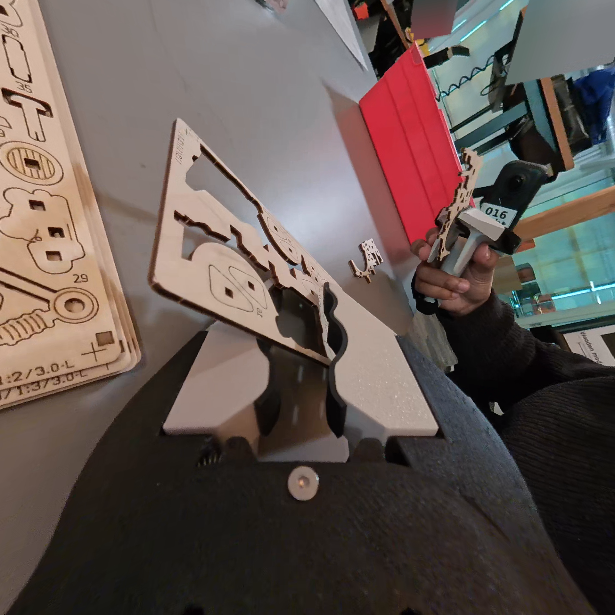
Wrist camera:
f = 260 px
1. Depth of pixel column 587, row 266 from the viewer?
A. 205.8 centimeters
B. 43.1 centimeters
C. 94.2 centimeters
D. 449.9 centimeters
D.
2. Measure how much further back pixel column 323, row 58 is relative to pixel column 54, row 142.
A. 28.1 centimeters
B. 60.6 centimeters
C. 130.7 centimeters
A.
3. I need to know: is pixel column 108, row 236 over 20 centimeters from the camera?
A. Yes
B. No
B.
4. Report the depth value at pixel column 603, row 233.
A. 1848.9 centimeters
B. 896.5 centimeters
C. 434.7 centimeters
C.
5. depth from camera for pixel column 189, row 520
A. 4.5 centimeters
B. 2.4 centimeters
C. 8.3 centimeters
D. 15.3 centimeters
A.
